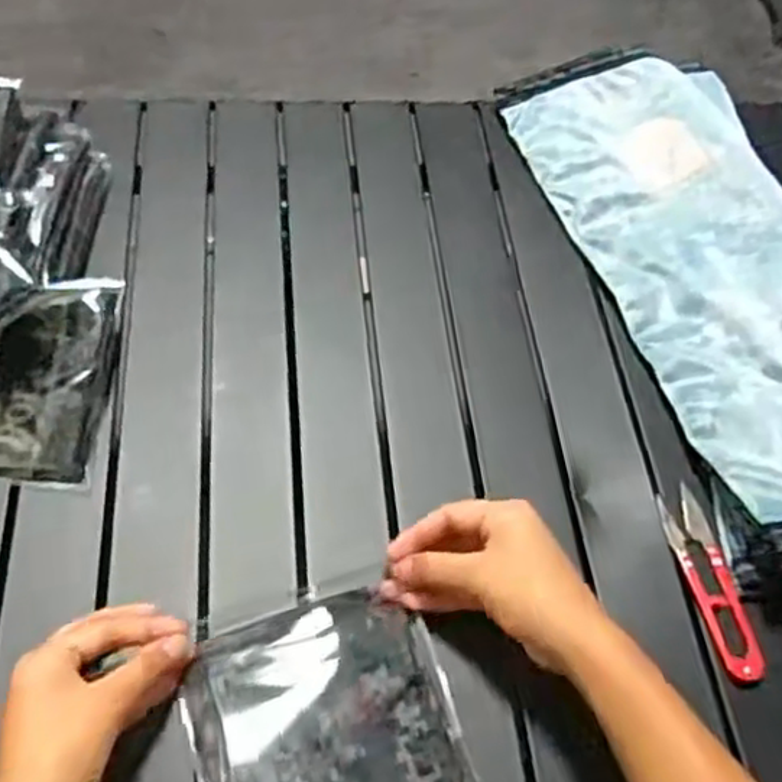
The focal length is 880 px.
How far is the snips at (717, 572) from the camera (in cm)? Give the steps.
Edges: (680, 486), (762, 681)
Actual span ≈ 13.1 cm
Span in pixels = √((762 - 680)² + (681 - 486)²) = 212 px
Distance = focal length · actual span / span in pixels = 880 · 13.1 / 212 = 54.4 cm
